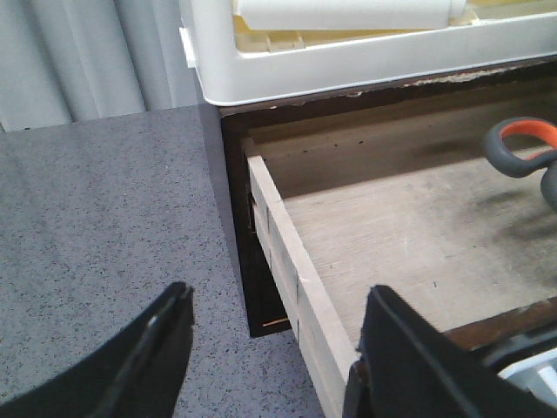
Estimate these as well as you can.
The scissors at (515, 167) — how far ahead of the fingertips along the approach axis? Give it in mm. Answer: 138
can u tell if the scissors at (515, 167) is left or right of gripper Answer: right
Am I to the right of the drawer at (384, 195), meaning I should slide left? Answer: No.
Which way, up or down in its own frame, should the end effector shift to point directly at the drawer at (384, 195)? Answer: down
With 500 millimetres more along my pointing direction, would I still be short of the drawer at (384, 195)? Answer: No.
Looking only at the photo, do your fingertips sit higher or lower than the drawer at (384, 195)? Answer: Lower.
